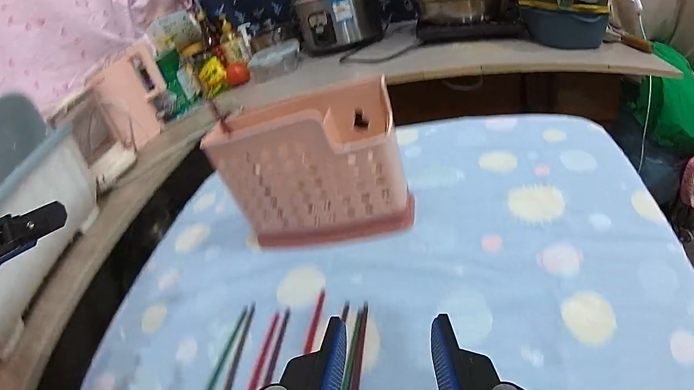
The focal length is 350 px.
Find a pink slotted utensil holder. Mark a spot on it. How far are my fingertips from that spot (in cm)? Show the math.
Where the fingertips would meet: at (391, 338), depth ~ 12.9 cm
Pink slotted utensil holder: at (312, 177), depth ~ 32.3 cm
Forward = object depth - fingertip depth = 32.3 - 12.9 = 19.4 cm
Right of the fingertips ~ -7.2 cm
Down from the fingertips ~ -9.7 cm
Straight-line distance = sqrt(forward**2 + right**2 + down**2) = sqrt(19.4**2 + (-7.2)**2 + (-9.7)**2) = 22.9 cm
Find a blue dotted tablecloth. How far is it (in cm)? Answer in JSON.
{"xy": [555, 212], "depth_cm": 33.1}
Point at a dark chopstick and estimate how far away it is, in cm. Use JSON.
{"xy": [355, 370], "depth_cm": 26.3}
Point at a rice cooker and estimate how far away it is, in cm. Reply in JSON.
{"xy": [338, 9], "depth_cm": 80.9}
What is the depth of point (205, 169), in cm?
77.2
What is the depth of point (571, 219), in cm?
32.0
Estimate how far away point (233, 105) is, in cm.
73.3
